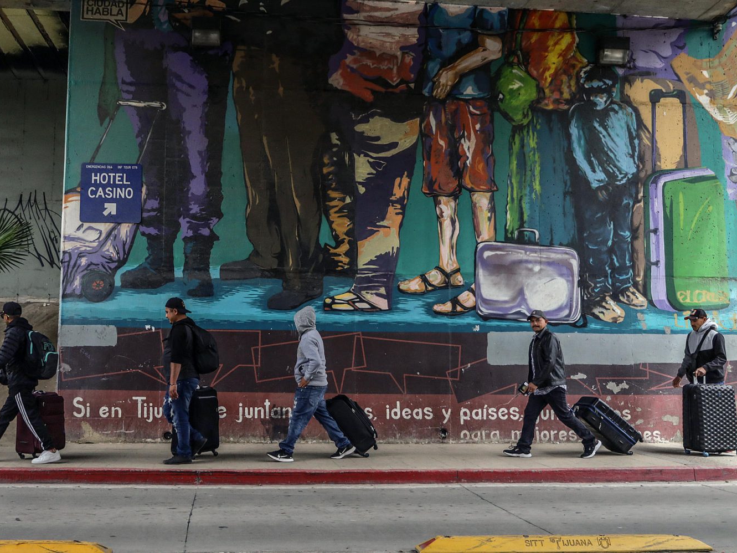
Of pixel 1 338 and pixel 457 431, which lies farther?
pixel 1 338

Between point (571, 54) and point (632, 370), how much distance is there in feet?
17.3

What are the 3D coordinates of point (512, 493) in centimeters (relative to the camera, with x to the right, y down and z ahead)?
(162, 245, 874)

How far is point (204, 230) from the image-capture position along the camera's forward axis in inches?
467

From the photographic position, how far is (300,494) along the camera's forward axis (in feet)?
28.1

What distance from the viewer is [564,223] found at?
12.5 m

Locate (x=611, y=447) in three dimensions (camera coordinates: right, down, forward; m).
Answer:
(3.49, 2.47, 11.13)

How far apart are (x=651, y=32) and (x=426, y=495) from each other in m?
8.81

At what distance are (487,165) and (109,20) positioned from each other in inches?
245

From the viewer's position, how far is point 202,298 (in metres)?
11.8

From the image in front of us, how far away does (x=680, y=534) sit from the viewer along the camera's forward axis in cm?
661

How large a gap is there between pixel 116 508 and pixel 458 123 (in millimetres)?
7800

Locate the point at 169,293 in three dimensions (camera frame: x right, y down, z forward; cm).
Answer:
(-296, 26, 1169)

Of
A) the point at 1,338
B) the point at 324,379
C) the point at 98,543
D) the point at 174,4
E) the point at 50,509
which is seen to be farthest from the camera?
the point at 1,338

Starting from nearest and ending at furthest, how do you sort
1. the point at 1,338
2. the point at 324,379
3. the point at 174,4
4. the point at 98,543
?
the point at 98,543, the point at 324,379, the point at 174,4, the point at 1,338

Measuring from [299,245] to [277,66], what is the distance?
2820 millimetres

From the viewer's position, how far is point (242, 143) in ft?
39.6

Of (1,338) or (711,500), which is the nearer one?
(711,500)

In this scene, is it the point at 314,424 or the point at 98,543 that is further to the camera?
the point at 314,424

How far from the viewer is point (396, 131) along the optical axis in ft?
40.5

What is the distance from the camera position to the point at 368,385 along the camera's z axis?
39.1 feet

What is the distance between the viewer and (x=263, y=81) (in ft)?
39.9

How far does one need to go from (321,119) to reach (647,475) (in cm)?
699
